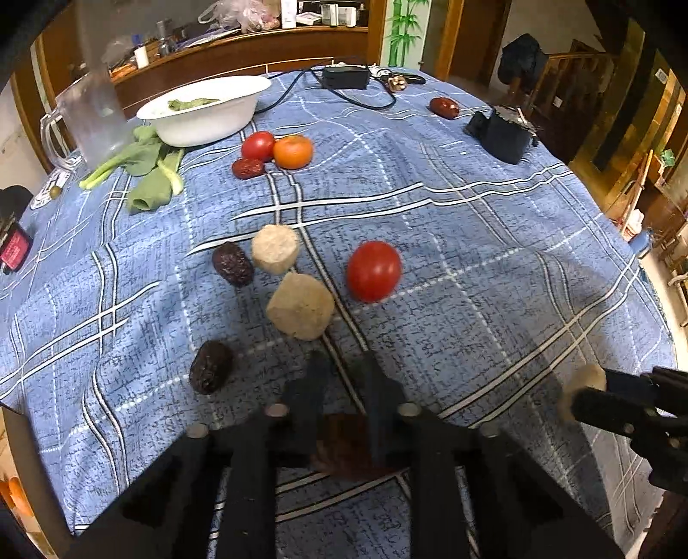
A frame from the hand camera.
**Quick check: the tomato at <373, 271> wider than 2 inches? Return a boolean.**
false

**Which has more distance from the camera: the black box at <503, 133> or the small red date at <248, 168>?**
I'd go with the black box.

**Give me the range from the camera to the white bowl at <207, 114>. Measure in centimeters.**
Maybe 17.9 centimeters.

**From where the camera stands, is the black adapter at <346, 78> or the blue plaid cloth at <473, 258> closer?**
The blue plaid cloth is closest.

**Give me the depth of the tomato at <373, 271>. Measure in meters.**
0.130 meters, roughly.

